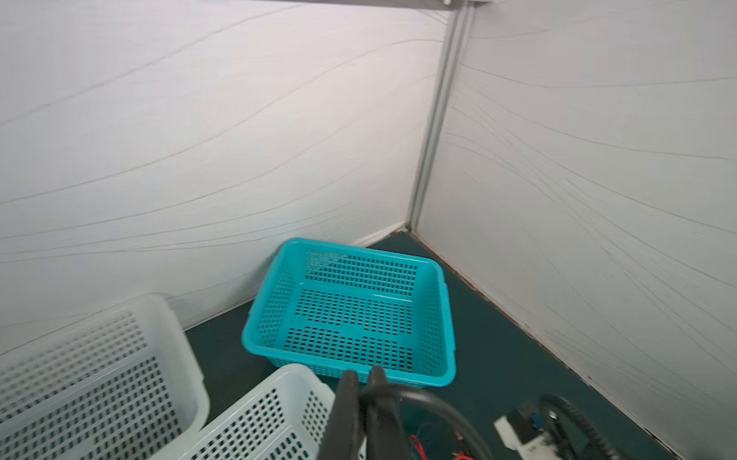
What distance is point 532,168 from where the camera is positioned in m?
0.632

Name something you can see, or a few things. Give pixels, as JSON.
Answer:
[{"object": "thin black cable", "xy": [435, 403]}]

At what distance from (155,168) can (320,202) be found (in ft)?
1.059

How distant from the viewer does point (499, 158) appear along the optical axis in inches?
26.85

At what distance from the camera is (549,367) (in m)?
0.637

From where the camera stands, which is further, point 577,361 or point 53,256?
point 577,361

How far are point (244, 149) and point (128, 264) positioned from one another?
25.1cm

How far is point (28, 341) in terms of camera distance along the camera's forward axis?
0.432 metres

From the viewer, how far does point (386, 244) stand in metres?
0.871

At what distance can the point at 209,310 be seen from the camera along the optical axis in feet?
2.066

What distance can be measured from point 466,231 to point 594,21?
0.468 metres

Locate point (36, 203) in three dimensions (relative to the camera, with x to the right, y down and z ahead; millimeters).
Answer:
(-400, -30, 350)

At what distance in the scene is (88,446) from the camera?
1.451 ft

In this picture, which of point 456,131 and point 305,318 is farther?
point 456,131

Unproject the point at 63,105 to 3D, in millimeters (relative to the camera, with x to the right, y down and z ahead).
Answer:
(-341, -131, 321)

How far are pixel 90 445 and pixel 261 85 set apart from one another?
1.853ft

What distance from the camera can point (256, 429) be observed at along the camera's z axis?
45.2 centimetres

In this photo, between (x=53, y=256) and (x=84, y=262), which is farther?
(x=84, y=262)
